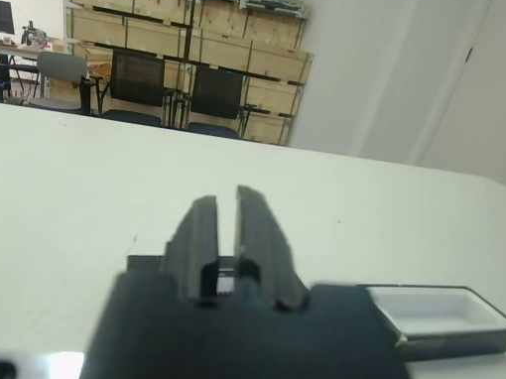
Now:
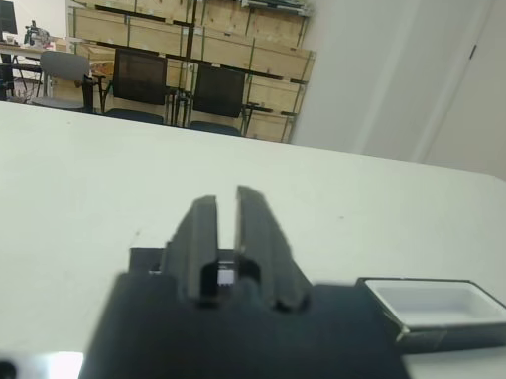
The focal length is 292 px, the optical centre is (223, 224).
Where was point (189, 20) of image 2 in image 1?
[186, 22]
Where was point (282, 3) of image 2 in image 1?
[279, 5]
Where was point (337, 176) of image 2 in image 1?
[335, 179]
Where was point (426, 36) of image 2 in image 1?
[422, 39]
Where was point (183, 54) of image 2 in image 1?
[180, 55]
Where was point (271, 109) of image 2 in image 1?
[268, 111]
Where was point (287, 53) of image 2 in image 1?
[284, 55]
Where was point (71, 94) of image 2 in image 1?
[69, 95]
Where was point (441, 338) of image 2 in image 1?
[438, 346]
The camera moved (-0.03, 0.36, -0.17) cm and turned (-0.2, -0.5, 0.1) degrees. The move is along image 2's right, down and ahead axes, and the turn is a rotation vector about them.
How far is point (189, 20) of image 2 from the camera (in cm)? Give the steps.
Same point in image 1: (186, 22)
Lens distortion: small
With the camera's turn undone = (186, 22) rotated by (0.2, 0.5, -0.1) degrees = (188, 21)
Shift in x = 188 - 189 = -1 px, too small to triangulate
Estimated depth ~ 232.9 cm
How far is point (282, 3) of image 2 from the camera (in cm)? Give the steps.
Same point in image 1: (279, 5)
Lens distortion: small
With the camera's turn undone = (279, 5) rotated by (0.2, 0.5, -0.1) degrees = (281, 3)
Shift in x = 281 - 282 = -1 px, too small to triangulate
Estimated depth ~ 233.6 cm
